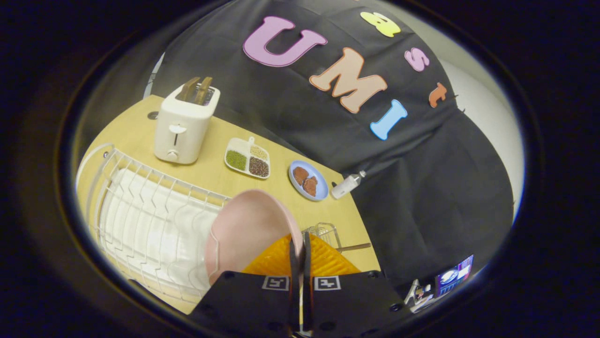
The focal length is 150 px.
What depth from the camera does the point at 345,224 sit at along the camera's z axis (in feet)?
2.134

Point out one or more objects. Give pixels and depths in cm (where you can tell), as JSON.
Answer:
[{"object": "white wire dish rack", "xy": [140, 211]}, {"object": "wooden table", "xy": [277, 188], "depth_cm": 54.1}, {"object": "white toaster", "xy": [185, 126], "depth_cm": 24.9}, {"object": "small wire basket", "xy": [324, 231]}, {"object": "small white bottle", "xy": [347, 184], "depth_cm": 71.3}, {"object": "pink plate", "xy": [246, 227]}]

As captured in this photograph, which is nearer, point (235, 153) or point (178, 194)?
point (178, 194)

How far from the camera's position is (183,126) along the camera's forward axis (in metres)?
0.245

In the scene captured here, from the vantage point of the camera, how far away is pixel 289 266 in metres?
0.084

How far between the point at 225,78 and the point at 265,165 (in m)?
0.556

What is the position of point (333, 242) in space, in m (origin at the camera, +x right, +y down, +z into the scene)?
(0.117, 0.285, 0.513)

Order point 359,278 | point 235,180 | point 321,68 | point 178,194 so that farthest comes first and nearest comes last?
1. point 321,68
2. point 235,180
3. point 178,194
4. point 359,278

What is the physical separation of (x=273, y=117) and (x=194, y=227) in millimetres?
719

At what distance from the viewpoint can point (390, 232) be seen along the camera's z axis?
971 millimetres

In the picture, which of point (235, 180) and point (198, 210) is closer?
point (198, 210)

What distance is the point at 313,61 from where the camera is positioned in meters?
0.551

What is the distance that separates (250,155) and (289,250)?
0.504 metres

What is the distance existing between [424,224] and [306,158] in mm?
1007

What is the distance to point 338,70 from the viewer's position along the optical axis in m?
0.604

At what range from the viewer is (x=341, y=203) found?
2.455ft

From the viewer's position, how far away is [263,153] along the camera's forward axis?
1.986 feet

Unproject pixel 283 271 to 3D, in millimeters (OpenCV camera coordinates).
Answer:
(-12, 69, 78)
